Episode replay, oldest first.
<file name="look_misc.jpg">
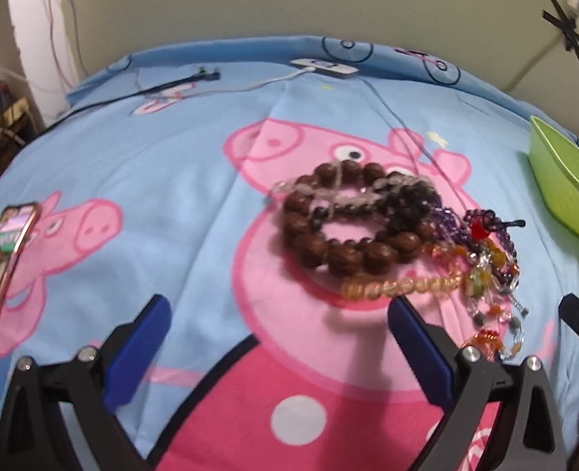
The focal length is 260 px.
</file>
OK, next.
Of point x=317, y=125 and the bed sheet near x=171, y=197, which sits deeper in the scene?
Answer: Point x=317, y=125
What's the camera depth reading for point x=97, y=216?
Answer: 15.5 centimeters
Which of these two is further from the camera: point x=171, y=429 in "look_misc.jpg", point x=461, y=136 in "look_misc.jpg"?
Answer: Point x=461, y=136 in "look_misc.jpg"
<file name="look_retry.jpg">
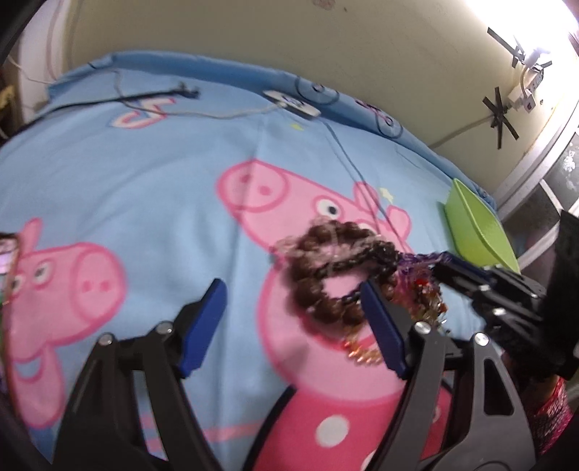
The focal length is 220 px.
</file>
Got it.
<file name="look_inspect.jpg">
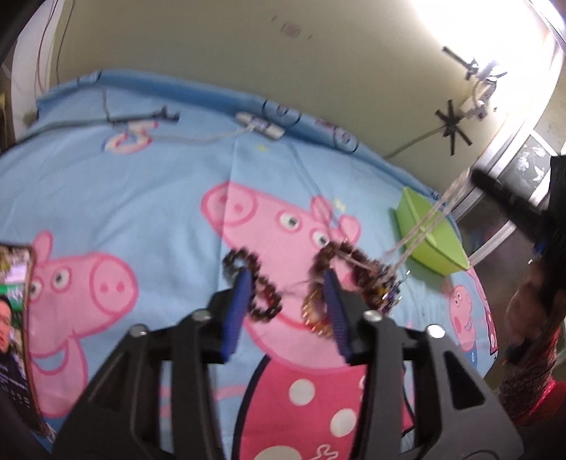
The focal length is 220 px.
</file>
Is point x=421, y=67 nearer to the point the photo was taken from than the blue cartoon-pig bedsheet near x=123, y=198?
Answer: No
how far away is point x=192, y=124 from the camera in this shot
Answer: 30.6 centimeters
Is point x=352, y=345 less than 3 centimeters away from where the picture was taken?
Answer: No
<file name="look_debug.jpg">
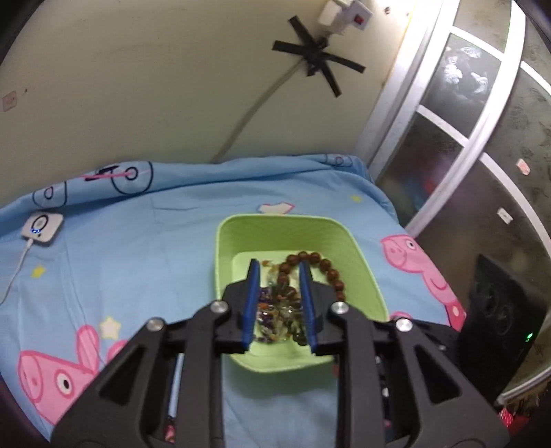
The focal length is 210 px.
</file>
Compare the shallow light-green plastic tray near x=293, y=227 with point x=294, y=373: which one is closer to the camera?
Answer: Point x=294, y=373
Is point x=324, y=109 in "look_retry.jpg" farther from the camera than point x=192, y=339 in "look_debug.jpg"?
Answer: Yes
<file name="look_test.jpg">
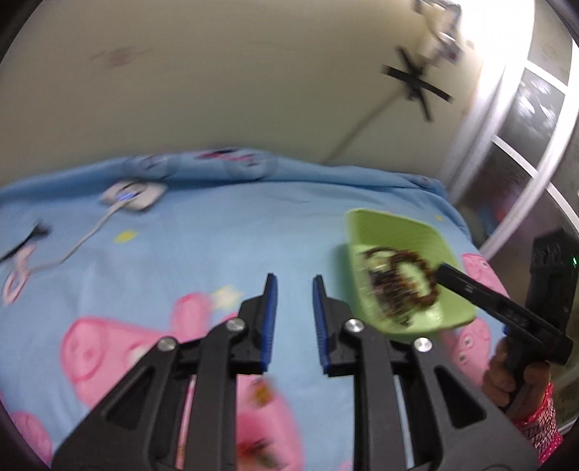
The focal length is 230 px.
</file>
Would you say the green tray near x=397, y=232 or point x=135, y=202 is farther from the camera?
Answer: The green tray near x=397, y=232
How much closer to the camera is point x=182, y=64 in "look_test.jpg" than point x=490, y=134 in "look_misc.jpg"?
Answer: 4.4 centimeters
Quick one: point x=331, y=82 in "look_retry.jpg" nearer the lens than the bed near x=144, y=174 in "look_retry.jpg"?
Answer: No
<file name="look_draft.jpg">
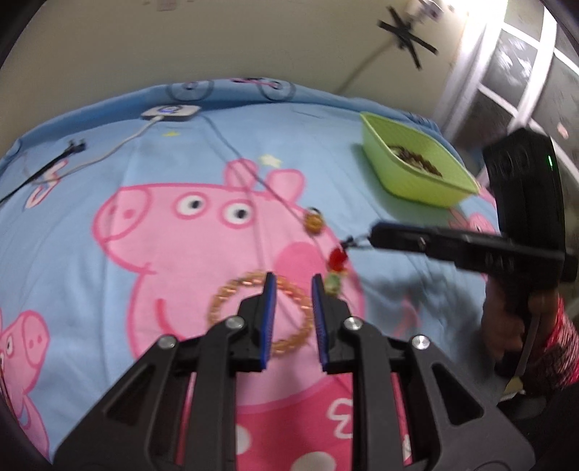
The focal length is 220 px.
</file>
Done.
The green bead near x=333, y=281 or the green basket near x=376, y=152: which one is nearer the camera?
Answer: The green bead
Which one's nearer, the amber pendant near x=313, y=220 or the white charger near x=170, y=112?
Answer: The amber pendant
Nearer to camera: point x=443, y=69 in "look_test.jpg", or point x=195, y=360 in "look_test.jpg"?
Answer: Point x=195, y=360 in "look_test.jpg"
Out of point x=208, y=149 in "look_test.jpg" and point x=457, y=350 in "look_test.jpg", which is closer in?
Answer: Point x=457, y=350 in "look_test.jpg"
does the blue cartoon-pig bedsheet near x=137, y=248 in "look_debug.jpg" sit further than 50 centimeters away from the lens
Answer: No
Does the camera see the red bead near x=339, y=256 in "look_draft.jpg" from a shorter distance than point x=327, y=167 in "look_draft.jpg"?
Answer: Yes
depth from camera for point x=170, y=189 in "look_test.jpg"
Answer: 30.3 centimeters
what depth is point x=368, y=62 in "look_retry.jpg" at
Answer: 30.7 centimeters
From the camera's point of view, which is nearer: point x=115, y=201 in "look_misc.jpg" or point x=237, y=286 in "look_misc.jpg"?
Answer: Point x=237, y=286 in "look_misc.jpg"
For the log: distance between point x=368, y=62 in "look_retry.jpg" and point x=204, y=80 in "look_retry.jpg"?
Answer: 29.3 centimeters
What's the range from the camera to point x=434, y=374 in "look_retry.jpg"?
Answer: 4.5 centimeters
